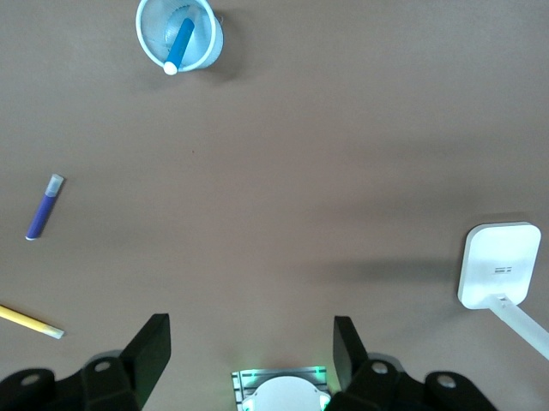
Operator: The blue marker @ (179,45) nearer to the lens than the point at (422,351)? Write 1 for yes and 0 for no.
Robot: 1
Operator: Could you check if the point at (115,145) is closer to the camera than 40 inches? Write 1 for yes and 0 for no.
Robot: 1
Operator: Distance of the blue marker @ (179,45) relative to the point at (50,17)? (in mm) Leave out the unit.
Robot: 213
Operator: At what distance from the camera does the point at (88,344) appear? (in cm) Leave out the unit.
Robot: 65.9
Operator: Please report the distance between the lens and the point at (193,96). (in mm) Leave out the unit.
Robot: 491
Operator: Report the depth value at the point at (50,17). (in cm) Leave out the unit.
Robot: 45.3
